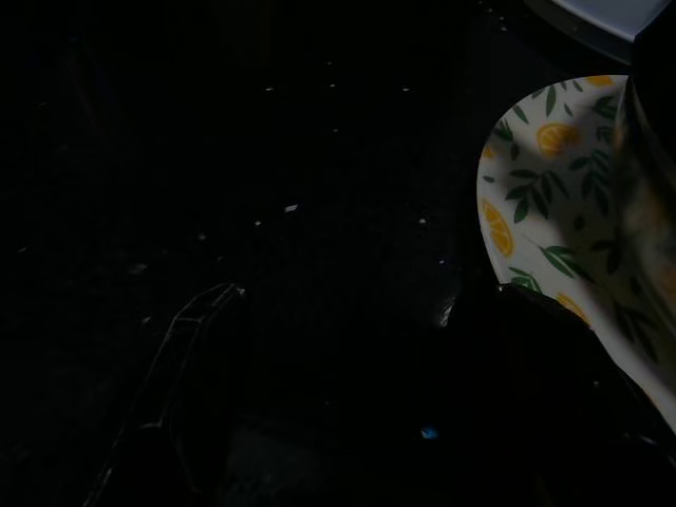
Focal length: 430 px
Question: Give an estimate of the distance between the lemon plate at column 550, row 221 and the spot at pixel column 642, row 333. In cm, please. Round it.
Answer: Just about 4 centimeters.

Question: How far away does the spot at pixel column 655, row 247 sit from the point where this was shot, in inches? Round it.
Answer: About 5 inches.

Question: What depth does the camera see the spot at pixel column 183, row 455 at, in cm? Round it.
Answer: The spot at pixel column 183, row 455 sits about 7 centimeters away.

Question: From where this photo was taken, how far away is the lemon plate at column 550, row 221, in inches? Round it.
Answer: 6 inches, roughly.

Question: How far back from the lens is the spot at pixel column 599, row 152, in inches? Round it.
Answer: Approximately 6 inches.

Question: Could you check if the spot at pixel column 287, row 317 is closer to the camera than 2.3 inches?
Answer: Nope.

